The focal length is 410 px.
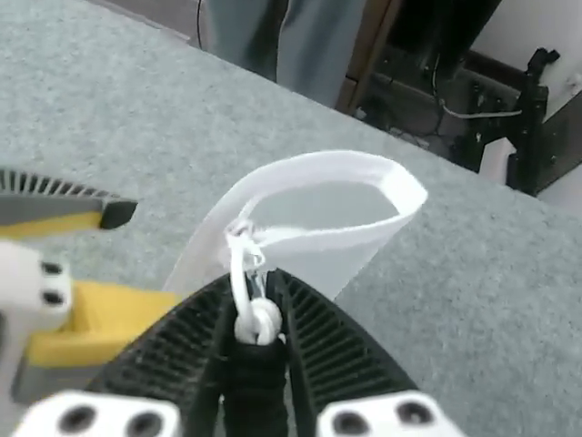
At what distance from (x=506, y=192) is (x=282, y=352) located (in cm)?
42.2

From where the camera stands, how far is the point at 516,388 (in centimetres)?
35.4

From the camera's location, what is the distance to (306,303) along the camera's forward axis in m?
0.115

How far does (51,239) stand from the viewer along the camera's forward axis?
1.174 feet

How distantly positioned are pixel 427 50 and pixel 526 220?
1217mm

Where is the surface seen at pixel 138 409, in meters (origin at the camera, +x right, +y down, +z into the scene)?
(-0.026, 0.035, 0.074)

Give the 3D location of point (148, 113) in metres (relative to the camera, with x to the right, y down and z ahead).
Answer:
(-0.145, -0.106, 0.436)

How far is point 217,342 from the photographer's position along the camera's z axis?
9.8 centimetres

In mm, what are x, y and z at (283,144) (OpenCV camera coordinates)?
(-4, -75, 442)

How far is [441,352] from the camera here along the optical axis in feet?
1.177

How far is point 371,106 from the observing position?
1329mm

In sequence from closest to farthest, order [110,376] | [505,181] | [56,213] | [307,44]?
[110,376] < [56,213] < [307,44] < [505,181]

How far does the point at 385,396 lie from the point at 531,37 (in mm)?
1647

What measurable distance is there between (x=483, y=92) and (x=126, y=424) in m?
1.600

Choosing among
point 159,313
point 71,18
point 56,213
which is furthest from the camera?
point 71,18

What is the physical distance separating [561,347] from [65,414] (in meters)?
0.429

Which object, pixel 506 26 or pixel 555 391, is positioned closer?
pixel 555 391

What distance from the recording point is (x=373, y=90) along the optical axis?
53.74 inches

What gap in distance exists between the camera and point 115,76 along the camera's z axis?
453 mm

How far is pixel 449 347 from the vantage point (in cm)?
36.2

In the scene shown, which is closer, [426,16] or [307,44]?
[307,44]

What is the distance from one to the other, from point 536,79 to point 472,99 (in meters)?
0.203
